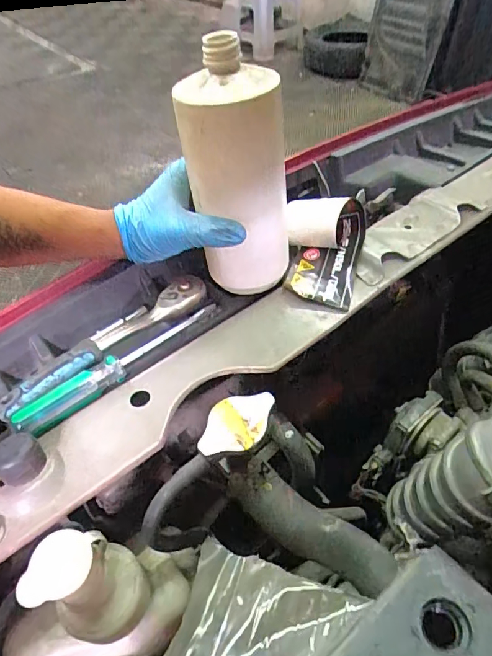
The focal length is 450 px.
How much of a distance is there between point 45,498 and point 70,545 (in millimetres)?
50

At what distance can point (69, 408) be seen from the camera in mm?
343

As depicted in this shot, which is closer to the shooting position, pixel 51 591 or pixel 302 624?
pixel 51 591

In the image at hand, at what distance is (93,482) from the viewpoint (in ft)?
1.003

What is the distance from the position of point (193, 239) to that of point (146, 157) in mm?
1936

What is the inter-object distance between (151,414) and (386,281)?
0.253 m

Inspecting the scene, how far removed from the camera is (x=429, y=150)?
637 mm

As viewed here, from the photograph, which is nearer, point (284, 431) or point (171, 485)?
point (171, 485)

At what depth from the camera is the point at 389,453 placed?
1.634ft

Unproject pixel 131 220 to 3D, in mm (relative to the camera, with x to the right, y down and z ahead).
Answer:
(-102, -95, 397)

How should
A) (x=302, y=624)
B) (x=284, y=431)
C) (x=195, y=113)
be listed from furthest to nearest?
1. (x=284, y=431)
2. (x=195, y=113)
3. (x=302, y=624)

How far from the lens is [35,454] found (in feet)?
0.991

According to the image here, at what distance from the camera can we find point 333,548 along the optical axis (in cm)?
34.5

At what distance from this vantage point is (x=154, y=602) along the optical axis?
1.111ft

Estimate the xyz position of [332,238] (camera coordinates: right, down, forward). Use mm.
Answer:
(88, -91, 455)

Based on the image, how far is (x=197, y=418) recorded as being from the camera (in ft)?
1.342

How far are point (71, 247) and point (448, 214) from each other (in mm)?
392

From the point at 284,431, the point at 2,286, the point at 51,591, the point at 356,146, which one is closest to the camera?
the point at 51,591

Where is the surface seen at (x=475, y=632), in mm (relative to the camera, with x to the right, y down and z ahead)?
(93, 124, 182)

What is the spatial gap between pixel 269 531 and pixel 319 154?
456mm

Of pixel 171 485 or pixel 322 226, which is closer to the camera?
pixel 171 485

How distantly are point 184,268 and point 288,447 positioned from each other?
203 millimetres

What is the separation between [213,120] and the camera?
0.317 m
